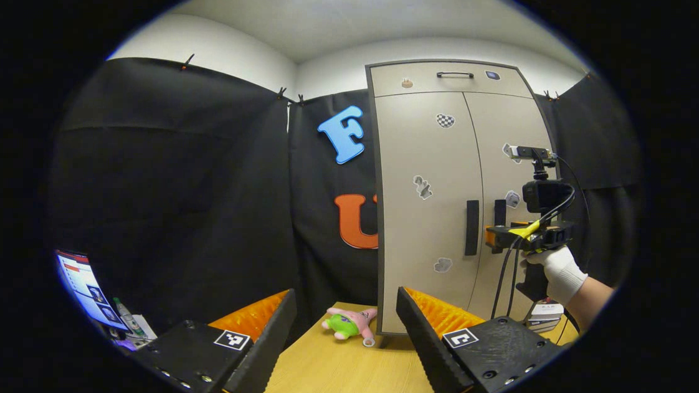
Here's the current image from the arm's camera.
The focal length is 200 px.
Prompt: What's the spatial distance between the beige shoe cabinet at 427,166 and the point at 252,70? Reply in plain English.
Response: Going straight from the beige shoe cabinet at 427,166 to the point at 252,70 covers 157.5 cm.

Prompt: Is the point at 412,96 less than 90 cm away from where the picture was taken? True or false?
Response: True.

Prompt: Give the 3D distance separating the handle at 455,74 and the point at 426,301. Reply in plain English.
Response: Between the handle at 455,74 and the point at 426,301, the distance is 68.8 cm.

Prompt: The point at 485,224 vs the point at 307,155: is the first one farther from the camera? True or false?
Response: False.

Prompt: How far back from the lens is the point at 369,298? Reply in plain English.
Response: Measured from the camera, the point at 369,298 is 101.0 cm away.

